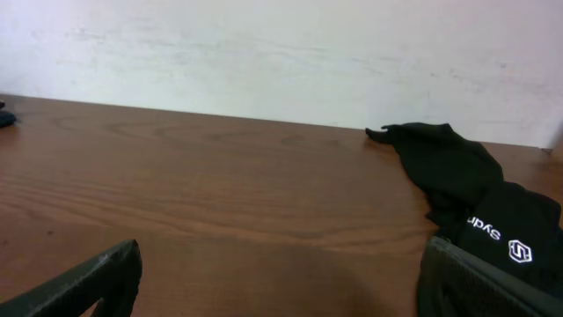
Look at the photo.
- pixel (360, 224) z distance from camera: 0.358 m
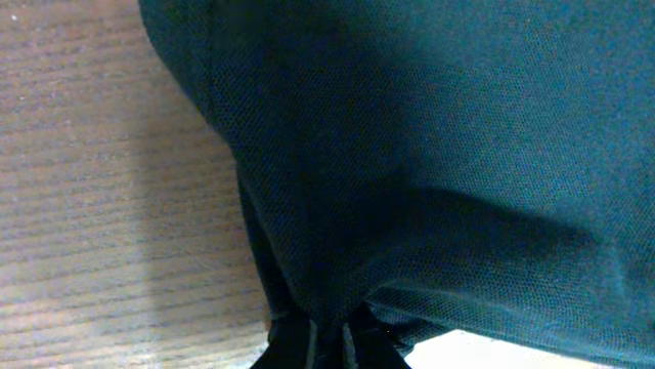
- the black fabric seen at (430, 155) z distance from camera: 0.098 m
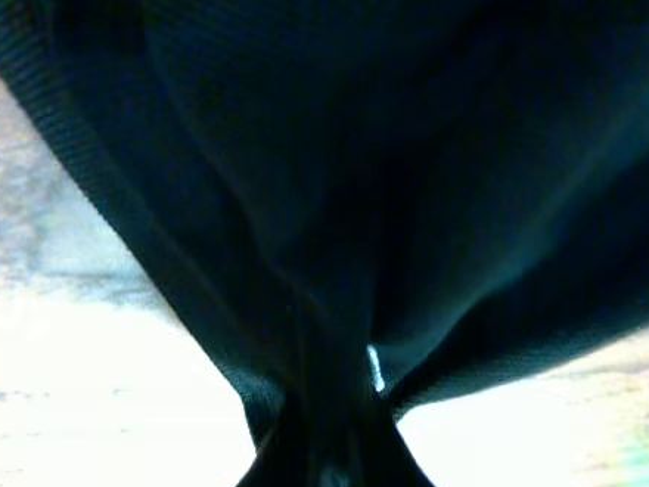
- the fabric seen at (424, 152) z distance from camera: 0.076 m
